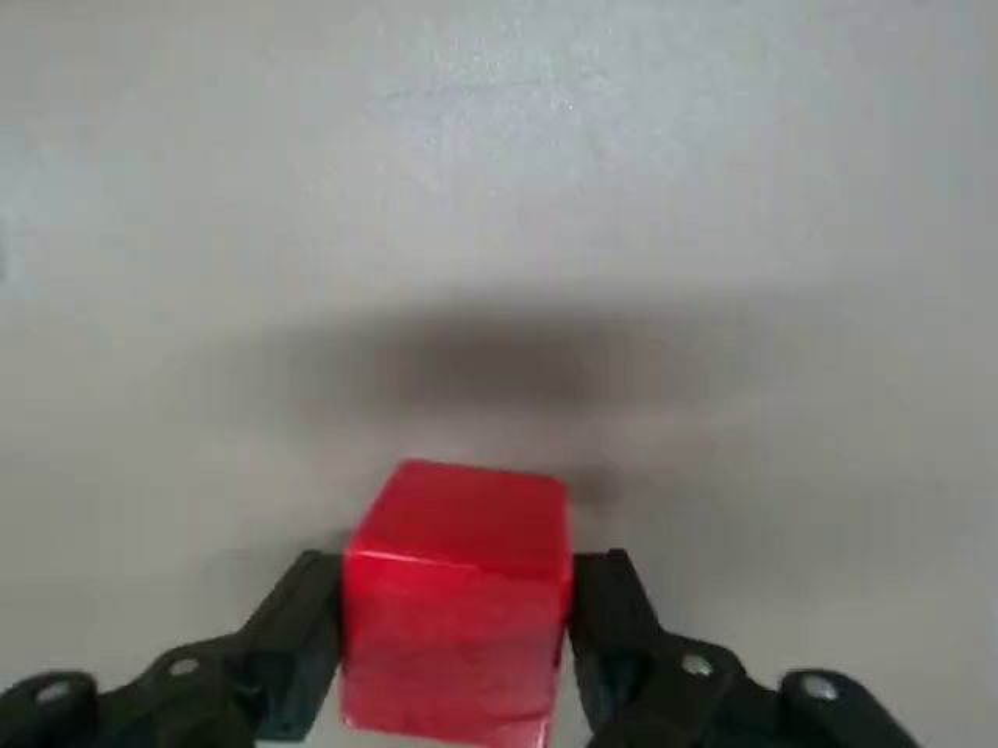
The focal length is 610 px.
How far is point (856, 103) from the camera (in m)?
0.144
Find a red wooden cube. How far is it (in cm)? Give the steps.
Position in the image: (451, 661)
Opposite edges: (344, 591), (565, 618)
Apparent size = √((565 − 344)² + (618 − 591)²) = 223 px
Real size ≈ 4.4 cm
Distance from the camera = focal length × real size / apparent size = 610 × 4.4 / 223 = 12.0 cm
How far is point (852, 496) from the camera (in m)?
0.166
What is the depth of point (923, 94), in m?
0.143
